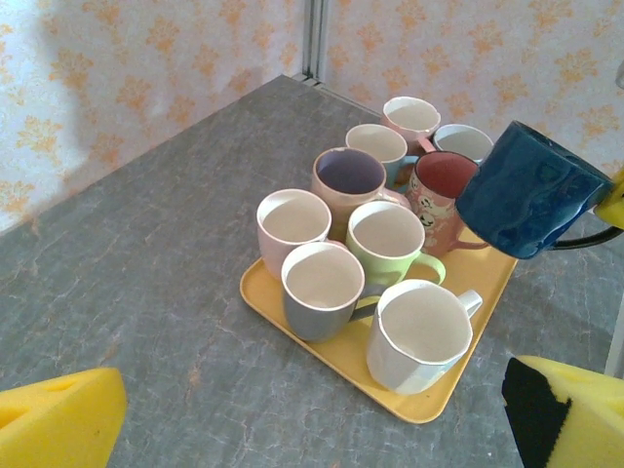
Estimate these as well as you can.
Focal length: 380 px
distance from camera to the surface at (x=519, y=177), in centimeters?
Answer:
I'd say 28.6 centimeters.
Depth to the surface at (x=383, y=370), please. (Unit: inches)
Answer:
About 14.3 inches.
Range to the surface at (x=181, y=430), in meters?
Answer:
Around 0.374 meters.
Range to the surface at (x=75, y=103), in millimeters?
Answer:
Estimated at 515 millimeters.
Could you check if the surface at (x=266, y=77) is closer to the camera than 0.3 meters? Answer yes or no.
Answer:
no
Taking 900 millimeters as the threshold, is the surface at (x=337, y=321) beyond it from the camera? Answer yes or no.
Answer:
no
